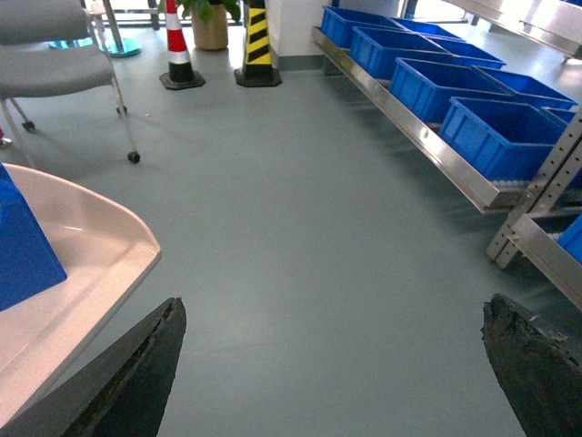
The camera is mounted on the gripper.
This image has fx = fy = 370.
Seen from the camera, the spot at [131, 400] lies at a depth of 0.07 m.
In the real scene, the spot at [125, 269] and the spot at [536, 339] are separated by 0.24 m, point to point.
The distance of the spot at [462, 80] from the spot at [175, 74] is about 1.70 m.
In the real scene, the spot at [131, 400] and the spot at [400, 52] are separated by 2.01 m, point to point.
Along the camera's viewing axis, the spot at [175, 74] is 2.31 m out.
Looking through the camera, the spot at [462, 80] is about 1.82 m away.
